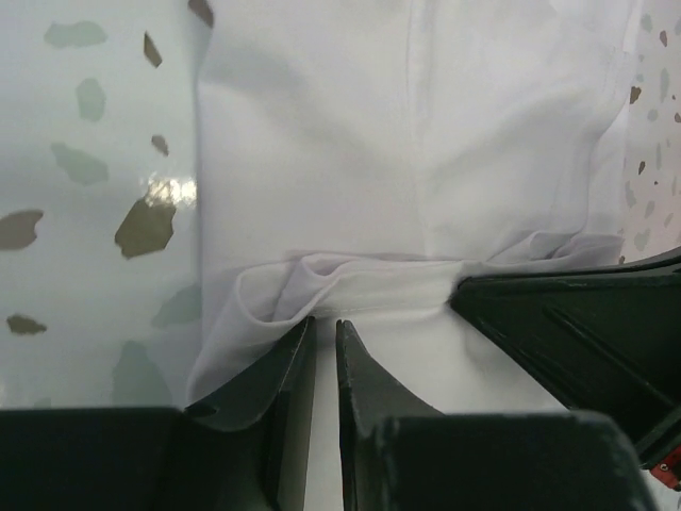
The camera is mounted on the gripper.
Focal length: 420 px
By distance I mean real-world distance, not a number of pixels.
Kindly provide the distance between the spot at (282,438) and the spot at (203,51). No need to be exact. Straight line: 12 centimeters.
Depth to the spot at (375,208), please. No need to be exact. Somewhere near 16 centimeters.
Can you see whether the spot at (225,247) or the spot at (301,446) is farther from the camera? The spot at (225,247) is more distant.
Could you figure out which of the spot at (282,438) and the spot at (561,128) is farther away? The spot at (561,128) is the more distant one.
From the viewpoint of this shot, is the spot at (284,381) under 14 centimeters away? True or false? true
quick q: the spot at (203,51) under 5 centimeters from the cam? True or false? false
